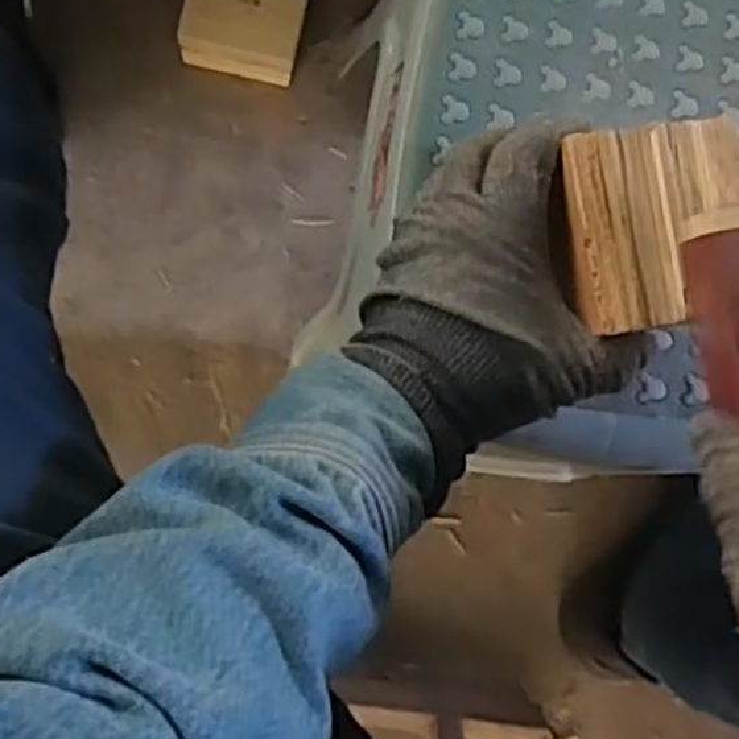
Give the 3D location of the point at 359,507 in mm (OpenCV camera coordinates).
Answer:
(-4, 48, 347)

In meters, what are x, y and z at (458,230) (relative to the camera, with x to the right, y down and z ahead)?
(0.038, -0.061, 0.412)

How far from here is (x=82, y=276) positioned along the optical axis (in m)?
0.781

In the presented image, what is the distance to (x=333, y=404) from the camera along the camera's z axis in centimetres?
37.6

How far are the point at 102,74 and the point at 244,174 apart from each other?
0.151 meters

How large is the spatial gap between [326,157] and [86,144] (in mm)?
208

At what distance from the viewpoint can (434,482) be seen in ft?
1.290

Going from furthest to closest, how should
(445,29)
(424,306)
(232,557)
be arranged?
(445,29)
(424,306)
(232,557)

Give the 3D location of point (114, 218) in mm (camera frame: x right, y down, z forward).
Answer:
(-219, -129, 783)

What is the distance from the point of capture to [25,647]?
0.887 feet

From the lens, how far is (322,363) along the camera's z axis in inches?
15.76

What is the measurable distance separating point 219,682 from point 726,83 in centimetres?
41.5

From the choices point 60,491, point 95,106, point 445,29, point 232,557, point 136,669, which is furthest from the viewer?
point 95,106

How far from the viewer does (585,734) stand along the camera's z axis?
0.816m

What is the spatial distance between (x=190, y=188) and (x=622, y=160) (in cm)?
46.9

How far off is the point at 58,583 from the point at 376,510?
0.117 meters

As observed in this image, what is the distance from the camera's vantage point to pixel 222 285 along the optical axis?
2.598 ft

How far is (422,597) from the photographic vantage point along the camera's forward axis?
2.621 ft

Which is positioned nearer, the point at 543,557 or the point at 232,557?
the point at 232,557

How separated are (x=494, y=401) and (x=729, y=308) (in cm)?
9.9

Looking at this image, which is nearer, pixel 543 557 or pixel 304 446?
pixel 304 446

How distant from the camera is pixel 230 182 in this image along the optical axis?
2.630 feet

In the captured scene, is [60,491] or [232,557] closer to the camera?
[232,557]
